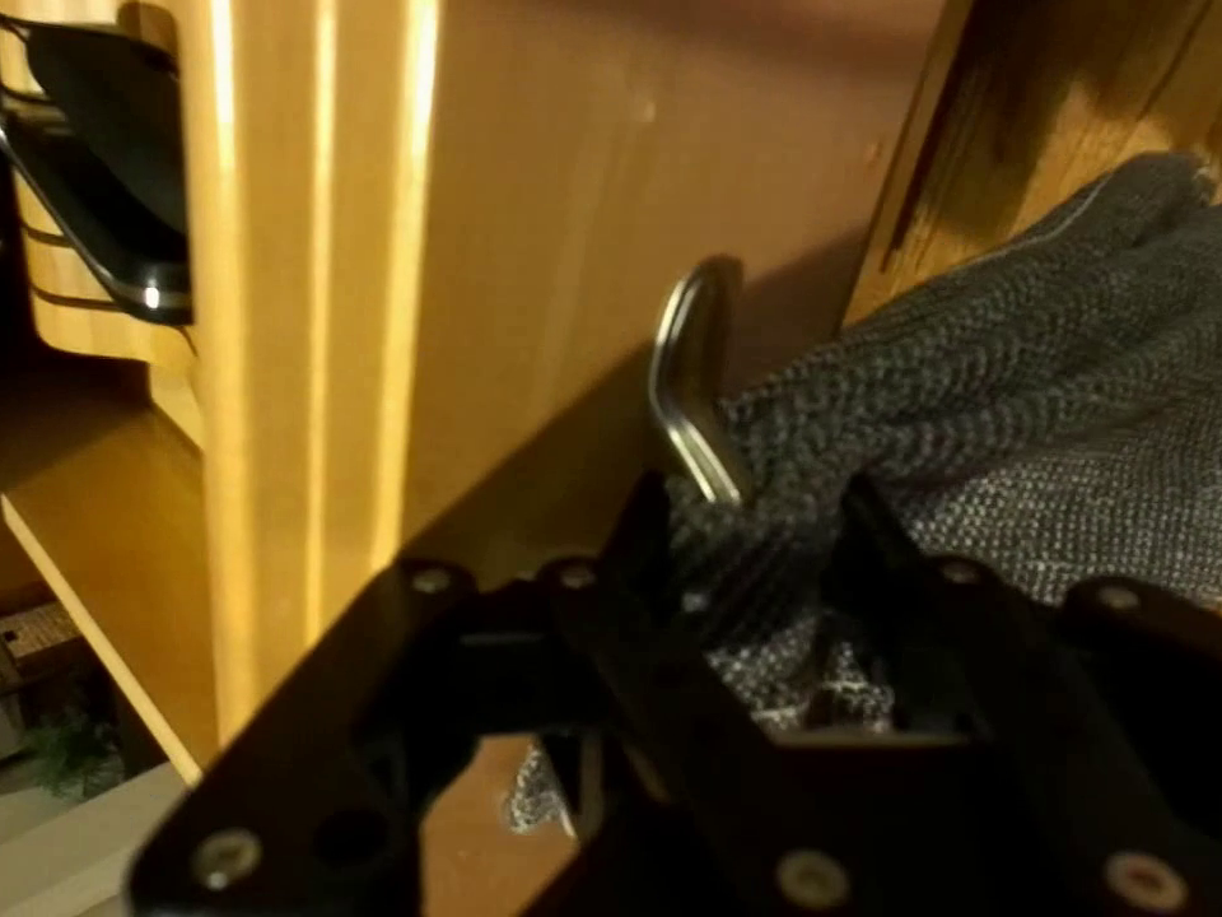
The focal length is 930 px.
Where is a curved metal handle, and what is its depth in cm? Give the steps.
Location: (699, 331)
Opposite edges: (691, 269), (701, 491)
Span in pixels = √((701 − 691)² + (491 − 269)²) = 222 px
Physical span ≈ 3.9 cm
Distance = focal length × physical span ÷ span in pixels = 930 × 3.9 ÷ 222 = 16.3 cm
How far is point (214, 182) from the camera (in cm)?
11.4
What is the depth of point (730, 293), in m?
0.171
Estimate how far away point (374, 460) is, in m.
0.138
